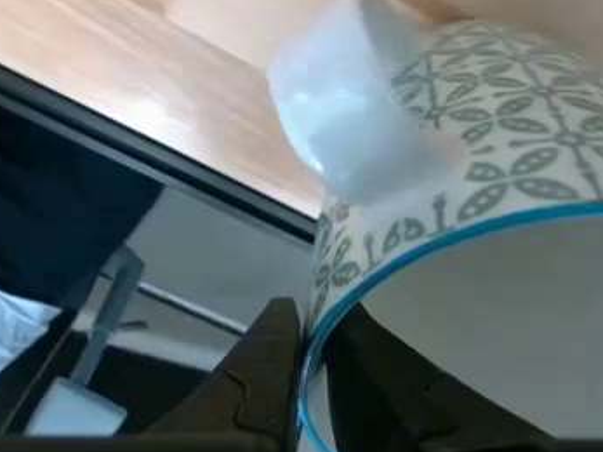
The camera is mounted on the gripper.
[request] is the surface at 13,53 nearer to camera compared to the surface at 546,294
(yes/no)
[reply] no
[request] How much deeper does the surface at 482,282 sit in the image than the surface at 369,181? Use centimeters. Leave out the unit.
[reply] 4.4
[request] In this image, which is closer: the surface at 235,374 or the surface at 72,232?
[reply] surface at 235,374
[request] Measure the surface at 546,294 to the surface at 13,53, straight line. Use centimeters. Leave out the unit.
[reply] 17.9
[request] What distance is the surface at 357,425 from the camera at? Use centimeters. Leave out the unit.
[reply] 8.7
